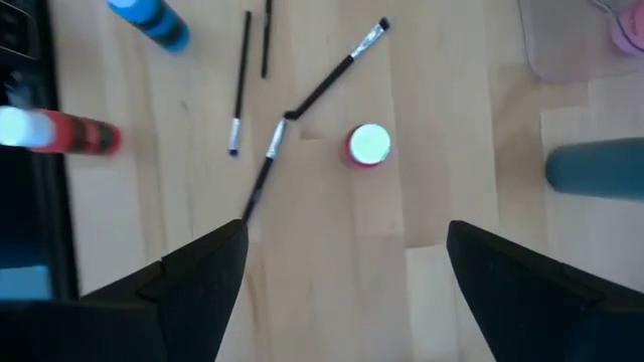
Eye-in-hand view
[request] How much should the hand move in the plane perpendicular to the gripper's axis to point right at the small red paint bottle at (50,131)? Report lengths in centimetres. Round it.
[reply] Move the gripper 21 centimetres to the left and 0 centimetres up.
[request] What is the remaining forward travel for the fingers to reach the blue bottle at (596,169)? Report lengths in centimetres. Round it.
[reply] 15 centimetres ahead.
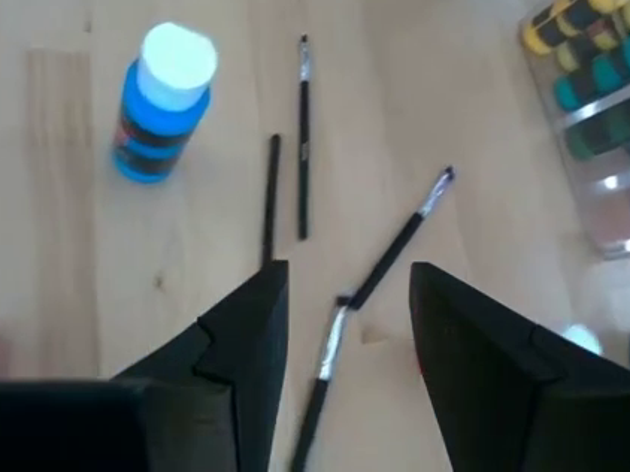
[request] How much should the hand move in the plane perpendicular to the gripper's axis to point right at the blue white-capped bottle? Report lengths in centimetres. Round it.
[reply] Move the gripper 6 centimetres to the left and 4 centimetres up.
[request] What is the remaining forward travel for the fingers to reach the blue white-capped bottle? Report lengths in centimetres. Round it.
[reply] 8 centimetres ahead.
